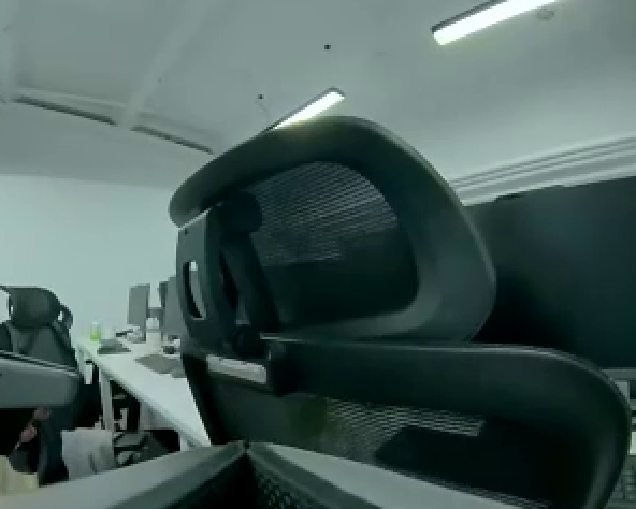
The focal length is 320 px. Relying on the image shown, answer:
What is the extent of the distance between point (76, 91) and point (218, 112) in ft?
5.29

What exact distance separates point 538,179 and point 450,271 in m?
3.25

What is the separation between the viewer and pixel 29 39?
186.4 centimetres

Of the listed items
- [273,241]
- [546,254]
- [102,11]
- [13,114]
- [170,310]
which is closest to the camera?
[273,241]

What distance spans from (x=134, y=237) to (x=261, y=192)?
359.4 cm

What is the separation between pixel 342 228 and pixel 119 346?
2108 millimetres

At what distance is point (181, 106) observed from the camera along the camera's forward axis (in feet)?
11.05

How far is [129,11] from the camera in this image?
2.02 meters

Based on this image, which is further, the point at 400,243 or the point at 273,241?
the point at 273,241

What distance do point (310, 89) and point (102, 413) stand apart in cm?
354.3

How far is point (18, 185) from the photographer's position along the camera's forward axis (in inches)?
93.38

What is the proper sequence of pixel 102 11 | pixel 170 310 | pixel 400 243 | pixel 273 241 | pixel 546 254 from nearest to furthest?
pixel 400 243 → pixel 273 241 → pixel 546 254 → pixel 170 310 → pixel 102 11

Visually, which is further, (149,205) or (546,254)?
(149,205)

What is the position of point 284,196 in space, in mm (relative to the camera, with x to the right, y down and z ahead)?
(-25, -45, 252)

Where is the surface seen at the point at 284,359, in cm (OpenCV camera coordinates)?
(-2.4, 8.1, 24.1)

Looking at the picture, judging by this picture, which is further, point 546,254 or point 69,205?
point 69,205

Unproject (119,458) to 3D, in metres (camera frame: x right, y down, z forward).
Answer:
(-0.538, 0.574, 0.694)

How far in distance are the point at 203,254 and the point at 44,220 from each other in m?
3.50

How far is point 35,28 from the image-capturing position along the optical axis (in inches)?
70.90

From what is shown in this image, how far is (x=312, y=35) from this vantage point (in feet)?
8.82

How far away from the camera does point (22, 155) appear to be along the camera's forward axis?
2.42 m

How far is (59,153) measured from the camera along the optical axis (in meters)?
2.72

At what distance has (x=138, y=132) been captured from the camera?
346.2 centimetres
